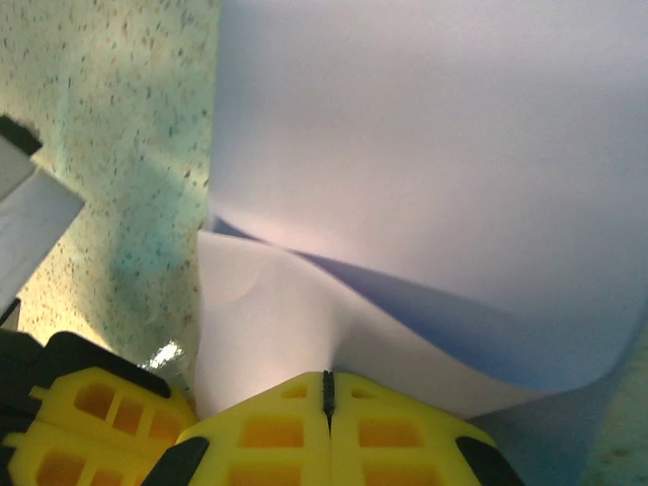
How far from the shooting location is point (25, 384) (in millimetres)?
97

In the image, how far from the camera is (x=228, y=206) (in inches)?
4.38

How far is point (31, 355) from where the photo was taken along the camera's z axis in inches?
4.06

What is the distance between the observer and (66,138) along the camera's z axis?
0.551ft

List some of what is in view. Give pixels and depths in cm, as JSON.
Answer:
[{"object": "sheet", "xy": [424, 152], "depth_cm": 7.6}]

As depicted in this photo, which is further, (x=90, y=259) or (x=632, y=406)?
(x=90, y=259)

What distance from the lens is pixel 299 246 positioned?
9.7 cm

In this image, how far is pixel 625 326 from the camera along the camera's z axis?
0.198 feet

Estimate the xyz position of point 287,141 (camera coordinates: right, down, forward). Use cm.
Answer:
(-0.9, -2.6, 9.6)

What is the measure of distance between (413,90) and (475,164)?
19mm

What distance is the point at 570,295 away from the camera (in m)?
0.06

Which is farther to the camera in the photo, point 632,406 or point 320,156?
point 320,156

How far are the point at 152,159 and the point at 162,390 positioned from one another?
0.08m

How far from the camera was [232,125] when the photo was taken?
106 millimetres

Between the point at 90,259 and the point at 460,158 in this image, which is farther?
the point at 90,259

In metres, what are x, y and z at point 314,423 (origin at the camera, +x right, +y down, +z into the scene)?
(-0.002, 0.030, 0.067)

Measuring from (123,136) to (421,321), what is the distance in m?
0.12

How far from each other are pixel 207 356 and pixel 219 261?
0.106ft
